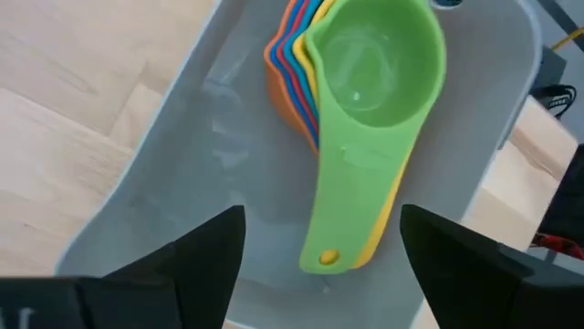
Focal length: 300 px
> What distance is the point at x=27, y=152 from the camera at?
It's about 15.1 cm away.
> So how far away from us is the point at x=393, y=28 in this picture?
Roughly 13.0 cm from the viewpoint.
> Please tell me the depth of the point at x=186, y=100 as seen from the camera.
16.8 cm or so.
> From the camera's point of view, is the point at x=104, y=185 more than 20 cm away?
No
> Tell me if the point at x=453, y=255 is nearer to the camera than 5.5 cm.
No
